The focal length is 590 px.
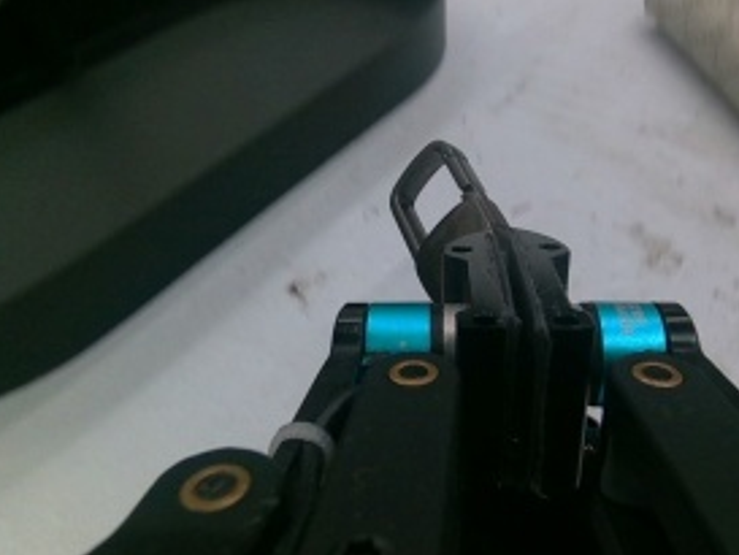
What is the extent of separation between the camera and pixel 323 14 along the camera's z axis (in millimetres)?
297

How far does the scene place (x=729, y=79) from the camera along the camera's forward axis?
0.213 meters

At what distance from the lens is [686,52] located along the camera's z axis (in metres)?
0.240

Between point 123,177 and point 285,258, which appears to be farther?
point 123,177

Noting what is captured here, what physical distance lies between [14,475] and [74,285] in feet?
0.163

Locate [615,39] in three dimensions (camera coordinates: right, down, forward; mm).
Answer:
(117, -114, 266)

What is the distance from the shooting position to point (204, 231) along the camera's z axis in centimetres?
19.4

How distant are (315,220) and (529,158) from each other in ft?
0.272

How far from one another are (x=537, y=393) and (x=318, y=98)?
0.493 feet

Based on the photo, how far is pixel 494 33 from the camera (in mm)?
278

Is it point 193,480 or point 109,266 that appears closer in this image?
point 193,480

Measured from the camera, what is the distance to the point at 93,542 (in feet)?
0.484

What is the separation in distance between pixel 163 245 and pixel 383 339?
11.3cm

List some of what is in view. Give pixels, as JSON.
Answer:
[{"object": "small dark metal clip", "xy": [437, 201]}]

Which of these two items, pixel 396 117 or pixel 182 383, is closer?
pixel 182 383

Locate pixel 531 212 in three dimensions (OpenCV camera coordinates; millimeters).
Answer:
(56, -23, 198)

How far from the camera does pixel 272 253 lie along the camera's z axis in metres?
0.200

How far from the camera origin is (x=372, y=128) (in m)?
0.236
